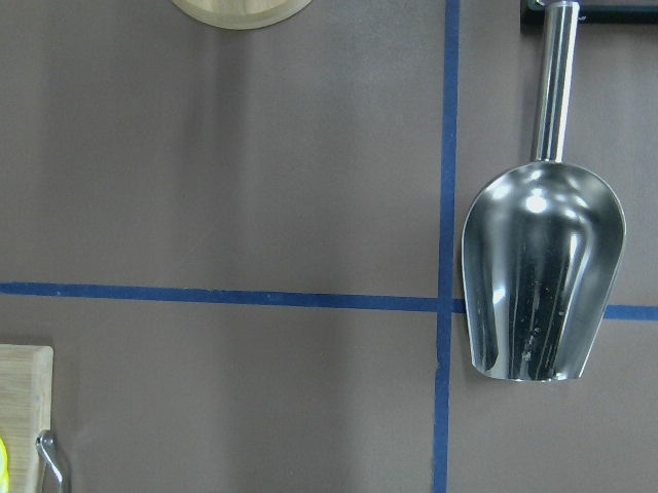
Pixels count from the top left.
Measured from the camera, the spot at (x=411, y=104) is 14 inches away.
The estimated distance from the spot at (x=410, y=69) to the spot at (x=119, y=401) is 13 inches.
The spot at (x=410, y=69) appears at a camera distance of 14 inches.
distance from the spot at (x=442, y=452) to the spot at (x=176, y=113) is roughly 12 inches
